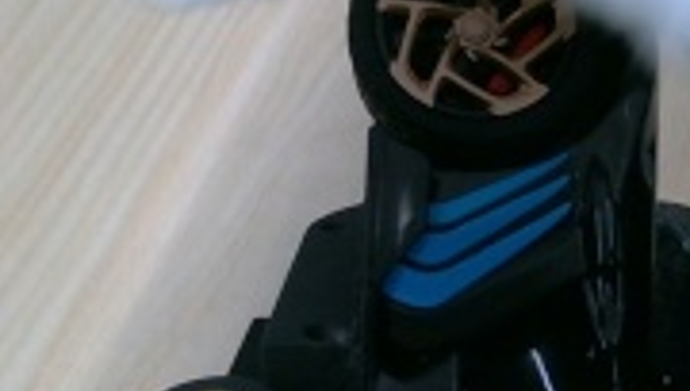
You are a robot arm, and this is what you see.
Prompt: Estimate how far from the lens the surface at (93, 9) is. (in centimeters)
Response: About 25.5 cm.

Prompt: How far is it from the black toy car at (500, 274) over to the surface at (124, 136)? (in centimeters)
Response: roughly 16.3 cm

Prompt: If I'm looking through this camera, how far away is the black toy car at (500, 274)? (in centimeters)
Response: Its depth is about 8.2 cm.

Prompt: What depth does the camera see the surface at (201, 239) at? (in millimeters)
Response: Estimated at 204 mm.

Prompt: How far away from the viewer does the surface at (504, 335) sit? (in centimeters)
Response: It's roughly 8.0 cm from the lens.

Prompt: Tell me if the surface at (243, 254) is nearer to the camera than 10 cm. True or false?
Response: false

